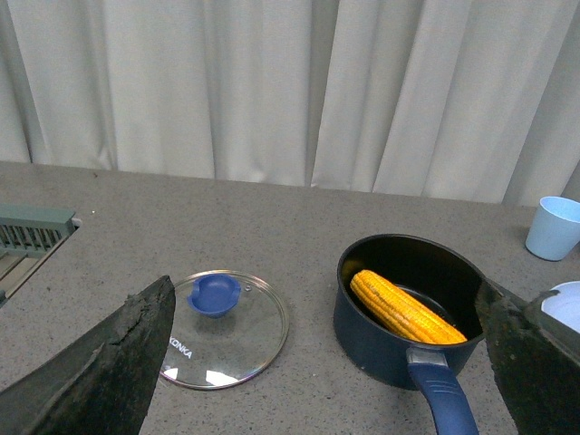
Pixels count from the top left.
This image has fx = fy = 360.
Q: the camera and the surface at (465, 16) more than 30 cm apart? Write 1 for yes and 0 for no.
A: 1
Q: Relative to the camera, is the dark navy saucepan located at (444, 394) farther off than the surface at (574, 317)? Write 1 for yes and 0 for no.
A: 0
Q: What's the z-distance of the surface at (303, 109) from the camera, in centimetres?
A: Approximately 64.6 cm
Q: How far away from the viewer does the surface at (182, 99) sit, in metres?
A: Approximately 0.653 m
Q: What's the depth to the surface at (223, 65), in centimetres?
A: Approximately 62.6 cm
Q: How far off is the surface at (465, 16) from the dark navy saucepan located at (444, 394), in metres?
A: Approximately 0.545 m
